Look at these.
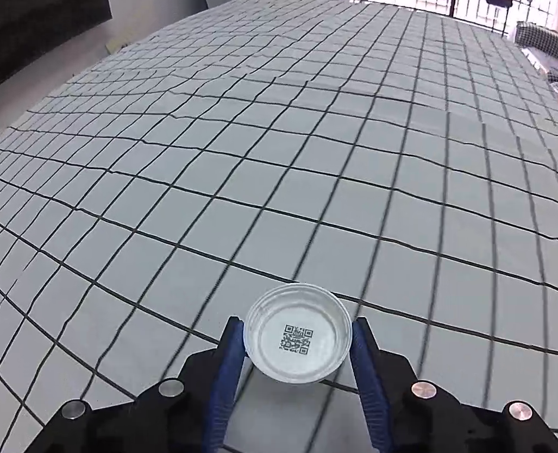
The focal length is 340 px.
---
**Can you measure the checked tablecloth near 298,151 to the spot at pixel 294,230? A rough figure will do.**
approximately 9 cm

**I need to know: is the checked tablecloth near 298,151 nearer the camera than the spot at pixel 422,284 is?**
nope

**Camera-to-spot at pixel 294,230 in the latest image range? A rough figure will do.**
approximately 22 cm

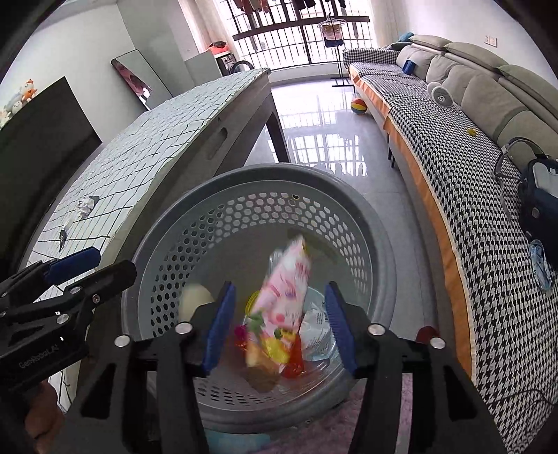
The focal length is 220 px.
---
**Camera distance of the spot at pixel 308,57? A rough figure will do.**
approximately 264 cm

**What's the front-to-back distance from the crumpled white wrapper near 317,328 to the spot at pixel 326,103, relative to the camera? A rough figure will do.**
approximately 177 cm

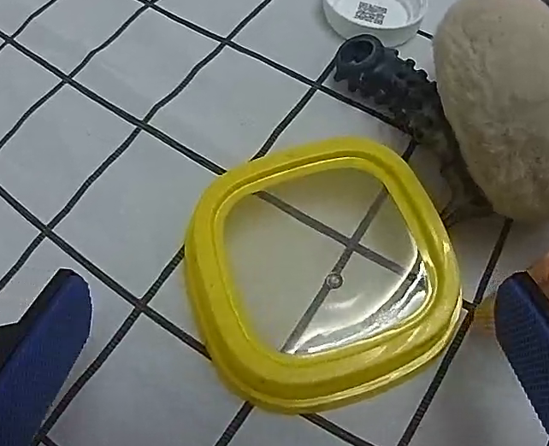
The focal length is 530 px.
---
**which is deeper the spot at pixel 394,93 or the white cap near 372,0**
the white cap near 372,0

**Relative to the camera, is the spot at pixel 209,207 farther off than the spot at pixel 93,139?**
nope

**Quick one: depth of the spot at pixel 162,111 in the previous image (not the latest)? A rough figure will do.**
approximately 66 cm

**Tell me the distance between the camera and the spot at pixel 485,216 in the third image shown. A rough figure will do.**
approximately 15 cm

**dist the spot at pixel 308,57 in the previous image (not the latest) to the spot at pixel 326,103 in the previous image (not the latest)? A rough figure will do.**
approximately 160 cm

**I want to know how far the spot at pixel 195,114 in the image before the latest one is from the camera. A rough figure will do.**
approximately 42 cm

